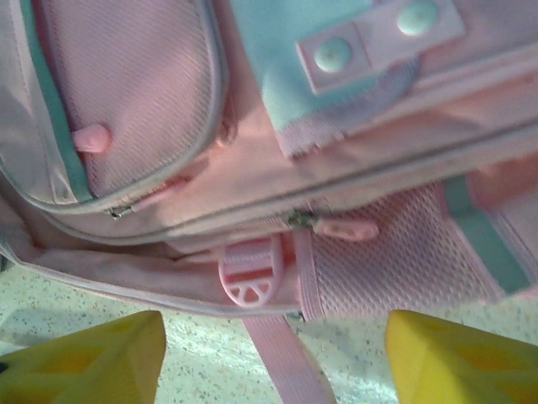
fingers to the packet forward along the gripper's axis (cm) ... no packet in view
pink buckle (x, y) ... (250,273)
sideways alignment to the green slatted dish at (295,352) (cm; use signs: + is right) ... green slatted dish not visible
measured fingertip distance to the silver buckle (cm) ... no silver buckle in view
